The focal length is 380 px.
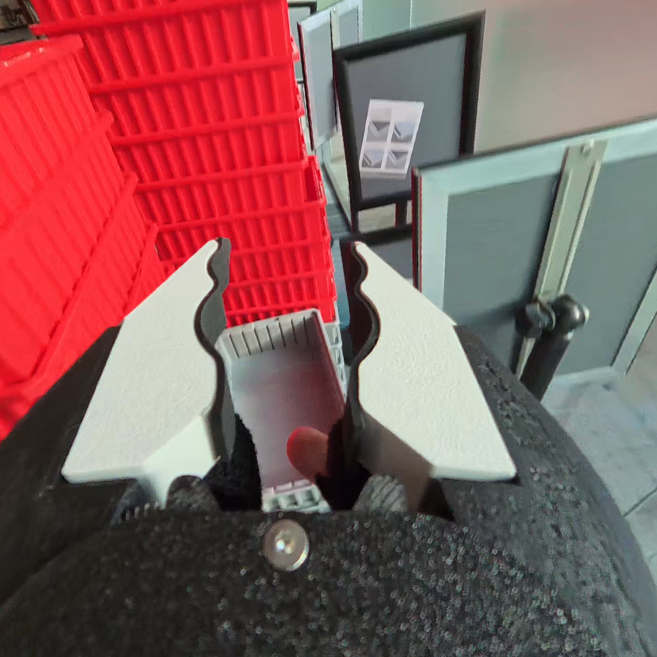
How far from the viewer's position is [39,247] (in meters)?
0.30

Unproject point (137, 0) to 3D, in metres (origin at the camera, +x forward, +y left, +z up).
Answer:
(0.494, 0.293, 0.503)

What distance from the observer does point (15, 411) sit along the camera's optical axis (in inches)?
11.47

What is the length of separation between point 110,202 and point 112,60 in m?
0.30

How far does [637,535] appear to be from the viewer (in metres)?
1.20

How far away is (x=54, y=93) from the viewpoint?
0.36 meters

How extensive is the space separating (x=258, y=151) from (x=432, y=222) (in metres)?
0.52

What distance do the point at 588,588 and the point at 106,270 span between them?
49.1cm

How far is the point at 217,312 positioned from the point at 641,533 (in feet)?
4.91

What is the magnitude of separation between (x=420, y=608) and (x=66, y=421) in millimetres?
64

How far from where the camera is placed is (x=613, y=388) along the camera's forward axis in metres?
1.49

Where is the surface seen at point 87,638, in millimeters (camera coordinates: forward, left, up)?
(44, 27, -34)

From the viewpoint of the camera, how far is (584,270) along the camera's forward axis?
0.36 meters

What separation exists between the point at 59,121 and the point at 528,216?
1.554ft

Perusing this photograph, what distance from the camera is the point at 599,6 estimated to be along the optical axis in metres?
0.42

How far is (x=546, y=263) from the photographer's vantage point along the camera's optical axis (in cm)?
35.1

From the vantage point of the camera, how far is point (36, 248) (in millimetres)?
298

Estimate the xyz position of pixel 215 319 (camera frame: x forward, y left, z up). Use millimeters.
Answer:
(101, 31, 3)
